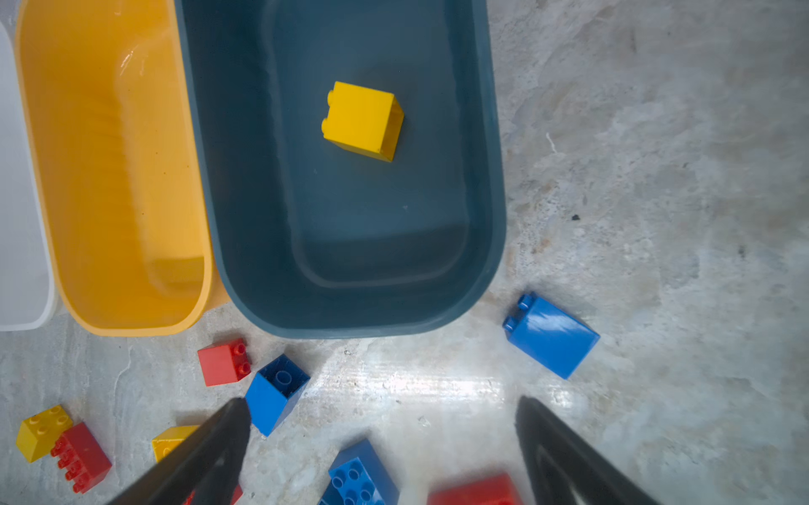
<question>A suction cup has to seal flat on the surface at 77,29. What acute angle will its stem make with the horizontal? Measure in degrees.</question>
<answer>Roughly 4°.</answer>
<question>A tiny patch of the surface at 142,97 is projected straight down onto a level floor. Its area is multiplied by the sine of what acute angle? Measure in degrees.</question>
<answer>Roughly 89°.</answer>
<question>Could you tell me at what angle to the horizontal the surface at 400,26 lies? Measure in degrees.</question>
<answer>Roughly 4°.</answer>
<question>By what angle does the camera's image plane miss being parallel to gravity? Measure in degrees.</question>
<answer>Roughly 75°.</answer>
